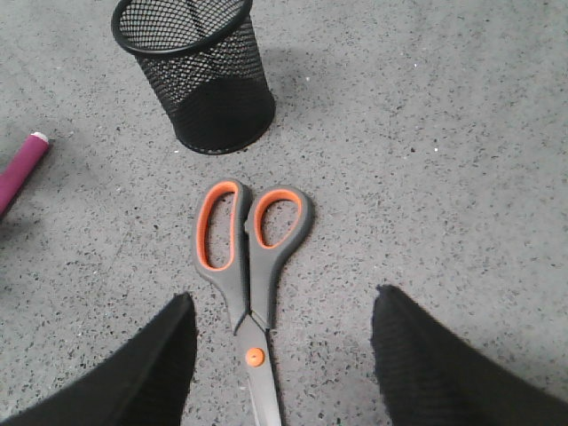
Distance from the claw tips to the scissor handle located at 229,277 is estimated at 6 in.
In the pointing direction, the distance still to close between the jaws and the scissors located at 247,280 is 5 in.
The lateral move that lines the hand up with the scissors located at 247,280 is 1 in left.
